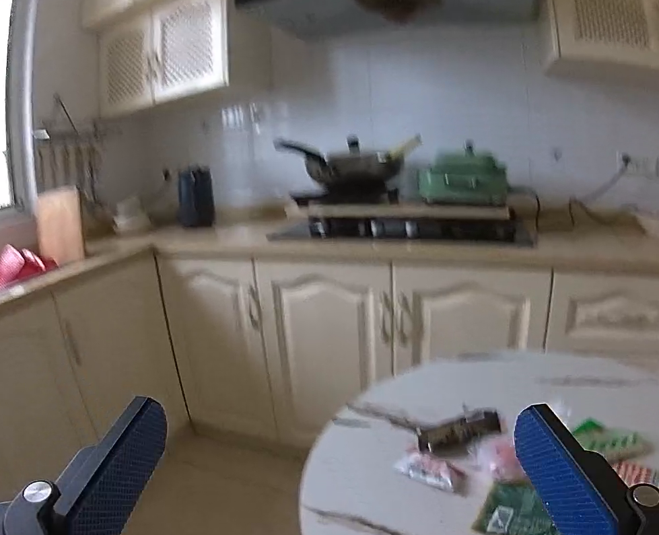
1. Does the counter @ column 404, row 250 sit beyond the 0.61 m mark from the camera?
yes
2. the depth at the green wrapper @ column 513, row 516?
0.258 m
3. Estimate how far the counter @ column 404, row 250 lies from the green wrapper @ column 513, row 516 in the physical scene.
0.864 m
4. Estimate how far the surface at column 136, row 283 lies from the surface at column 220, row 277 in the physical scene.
0.299 m
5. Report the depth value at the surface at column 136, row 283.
1.318 m
